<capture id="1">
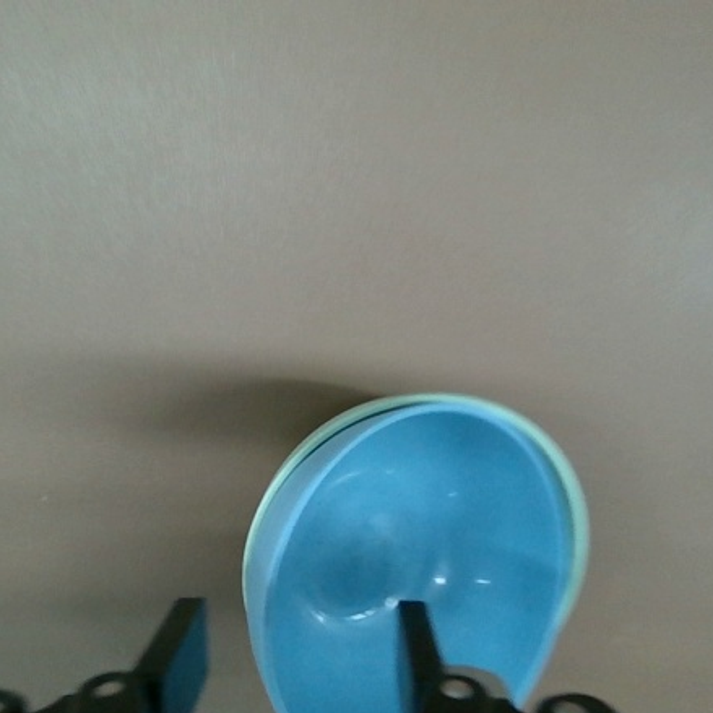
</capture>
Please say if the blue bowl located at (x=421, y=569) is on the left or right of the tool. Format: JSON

{"value": "right"}

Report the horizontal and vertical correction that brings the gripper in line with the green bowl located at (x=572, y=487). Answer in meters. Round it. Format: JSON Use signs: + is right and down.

{"right_m": 0.10, "down_m": -0.02}

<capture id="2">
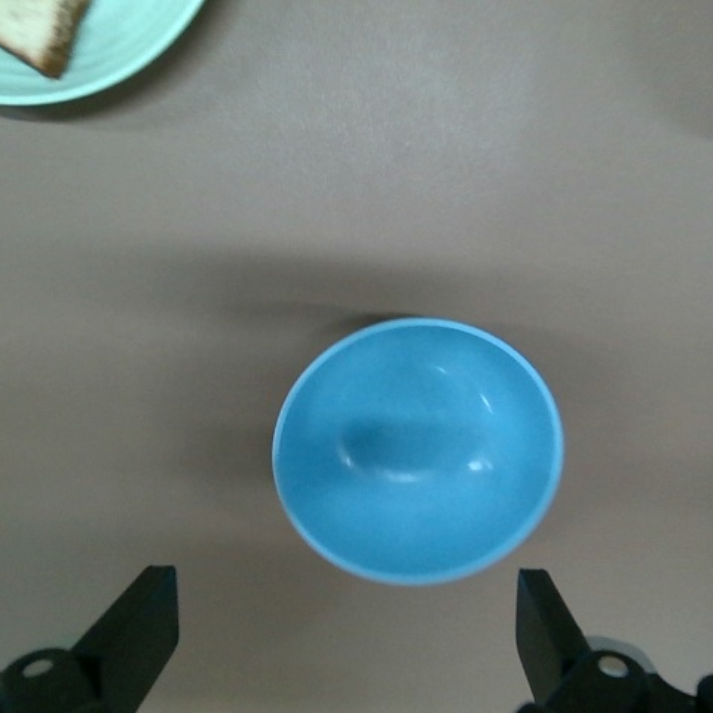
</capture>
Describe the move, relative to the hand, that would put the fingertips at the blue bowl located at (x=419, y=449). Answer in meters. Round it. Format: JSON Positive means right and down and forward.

{"right_m": 0.03, "down_m": 0.00, "forward_m": 0.14}

